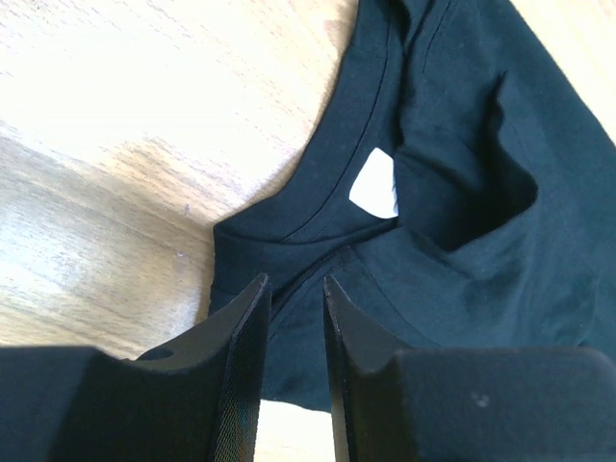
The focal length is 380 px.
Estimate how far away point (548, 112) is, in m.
0.233
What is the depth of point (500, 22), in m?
0.203
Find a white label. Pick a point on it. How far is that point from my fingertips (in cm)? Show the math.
Where the fingertips would meet: at (294, 283), depth ~ 14.9 cm
White label: at (375, 186), depth ~ 19.9 cm
Forward = object depth - fingertip depth = 19.9 - 14.9 = 5.0 cm
Right of the fingertips ~ 4.1 cm
Down from the fingertips ~ -4.5 cm
Straight-line distance = sqrt(forward**2 + right**2 + down**2) = sqrt(5.0**2 + 4.1**2 + (-4.5)**2) = 7.9 cm
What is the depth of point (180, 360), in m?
0.068
